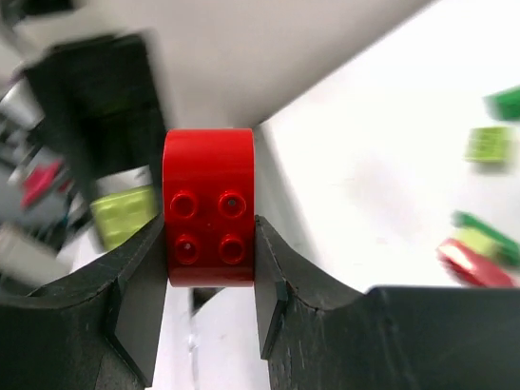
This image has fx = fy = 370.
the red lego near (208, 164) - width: 3.1 centimetres
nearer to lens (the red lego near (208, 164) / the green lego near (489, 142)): the red lego
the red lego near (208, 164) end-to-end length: 5.7 centimetres
